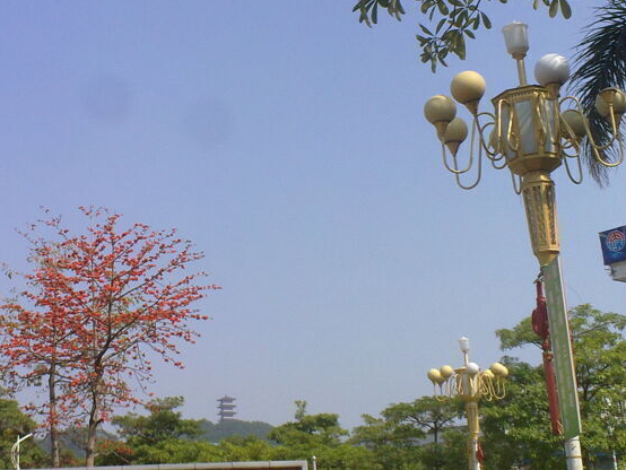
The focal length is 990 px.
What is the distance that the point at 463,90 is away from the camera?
11051mm

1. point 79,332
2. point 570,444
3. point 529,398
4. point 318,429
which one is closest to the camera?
point 570,444

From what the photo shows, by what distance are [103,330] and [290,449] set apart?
17680mm

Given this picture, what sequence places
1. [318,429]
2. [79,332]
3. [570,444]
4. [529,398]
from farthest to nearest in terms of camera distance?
[318,429] → [529,398] → [79,332] → [570,444]

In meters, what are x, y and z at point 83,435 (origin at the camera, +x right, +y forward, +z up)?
(-6.69, 28.40, -5.86)

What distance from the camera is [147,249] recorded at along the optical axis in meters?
28.2

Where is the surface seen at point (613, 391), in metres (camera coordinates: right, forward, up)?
(9.04, 32.14, -4.79)

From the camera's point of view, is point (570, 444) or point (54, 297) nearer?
point (570, 444)

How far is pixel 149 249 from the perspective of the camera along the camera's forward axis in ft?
92.6

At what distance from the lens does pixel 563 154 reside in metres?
11.0

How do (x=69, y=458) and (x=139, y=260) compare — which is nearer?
(x=139, y=260)

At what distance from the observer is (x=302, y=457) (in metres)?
42.5

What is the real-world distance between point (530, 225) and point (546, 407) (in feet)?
78.0

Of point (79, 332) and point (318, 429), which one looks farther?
point (318, 429)

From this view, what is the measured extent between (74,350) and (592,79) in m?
17.8

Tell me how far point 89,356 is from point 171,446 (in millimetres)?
17301

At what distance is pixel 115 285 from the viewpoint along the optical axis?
2761 cm

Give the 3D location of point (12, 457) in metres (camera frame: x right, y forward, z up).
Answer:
(-12.54, 40.45, -9.33)

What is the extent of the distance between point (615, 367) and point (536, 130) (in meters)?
23.3

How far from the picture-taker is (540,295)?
13.3 metres

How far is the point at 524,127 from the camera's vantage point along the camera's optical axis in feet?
35.2

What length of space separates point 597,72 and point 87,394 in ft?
59.3

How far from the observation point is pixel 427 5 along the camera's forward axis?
7736 millimetres
